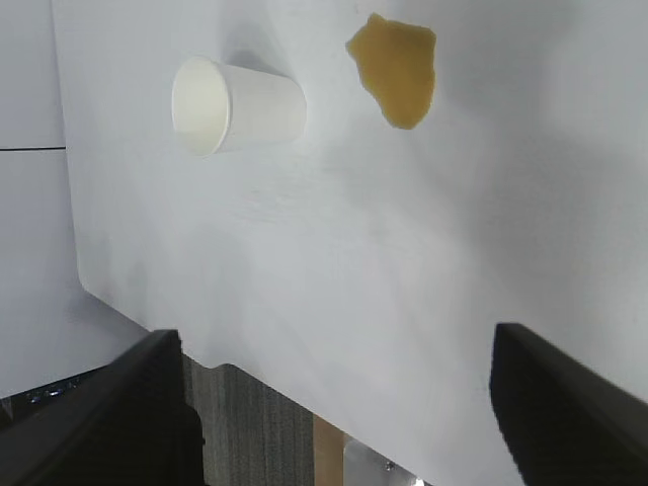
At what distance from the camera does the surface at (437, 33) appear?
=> Roughly 31.7 cm from the viewpoint.
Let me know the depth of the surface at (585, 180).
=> About 26.9 cm.
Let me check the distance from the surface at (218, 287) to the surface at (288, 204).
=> Somewhere around 13.8 cm.
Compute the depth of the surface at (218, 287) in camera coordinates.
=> Looks like 50.9 cm.
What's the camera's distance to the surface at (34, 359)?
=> Around 79.6 cm.
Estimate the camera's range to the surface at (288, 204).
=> 42.3 cm from the camera.
